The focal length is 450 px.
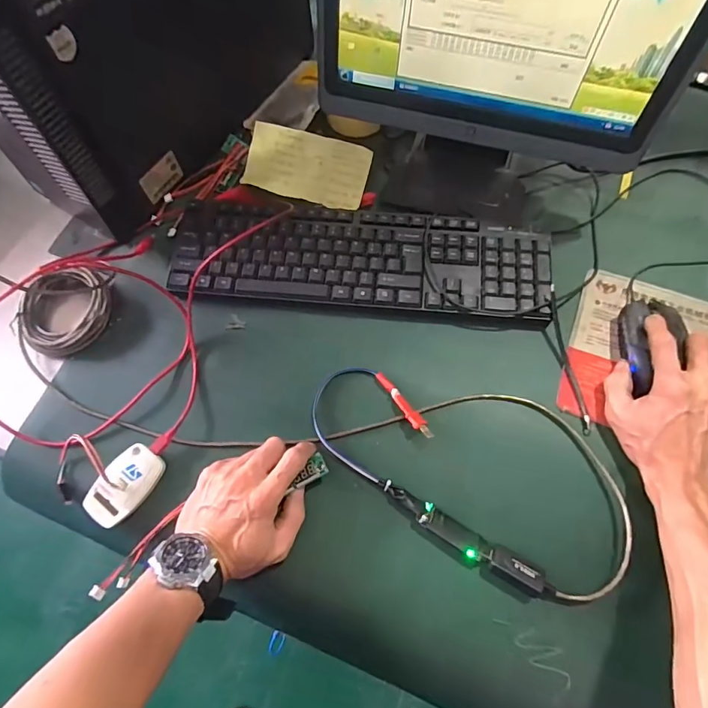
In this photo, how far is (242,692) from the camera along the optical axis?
1026 mm

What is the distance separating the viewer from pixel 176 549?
367mm

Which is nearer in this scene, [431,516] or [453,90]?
[431,516]

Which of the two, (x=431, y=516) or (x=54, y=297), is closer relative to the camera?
(x=431, y=516)

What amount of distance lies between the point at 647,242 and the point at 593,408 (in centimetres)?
22.5

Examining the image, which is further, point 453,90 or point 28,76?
point 453,90

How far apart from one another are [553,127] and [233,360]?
1.367 feet

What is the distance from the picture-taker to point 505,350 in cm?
47.9

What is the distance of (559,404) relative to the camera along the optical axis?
0.463 m

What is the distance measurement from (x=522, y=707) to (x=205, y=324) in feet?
1.531

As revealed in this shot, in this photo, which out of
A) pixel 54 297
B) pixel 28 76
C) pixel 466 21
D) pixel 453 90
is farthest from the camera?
pixel 54 297

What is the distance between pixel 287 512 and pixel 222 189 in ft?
1.317

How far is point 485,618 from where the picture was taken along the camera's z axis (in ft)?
1.309

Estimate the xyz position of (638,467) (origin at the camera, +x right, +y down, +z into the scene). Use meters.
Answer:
(0.265, 0.106, 0.421)

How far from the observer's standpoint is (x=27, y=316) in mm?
508

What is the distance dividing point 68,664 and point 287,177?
51.5 cm

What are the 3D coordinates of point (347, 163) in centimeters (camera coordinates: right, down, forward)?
(-0.9, -23.6, 55.9)

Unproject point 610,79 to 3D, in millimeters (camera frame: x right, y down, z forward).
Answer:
(237, -254, 421)

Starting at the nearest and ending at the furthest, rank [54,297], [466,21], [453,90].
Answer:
[466,21]
[453,90]
[54,297]

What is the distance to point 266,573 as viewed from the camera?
0.405m

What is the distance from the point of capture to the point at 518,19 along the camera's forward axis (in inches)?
15.81

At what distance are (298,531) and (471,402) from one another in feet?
0.704

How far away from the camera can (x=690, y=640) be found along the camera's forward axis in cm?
31.0
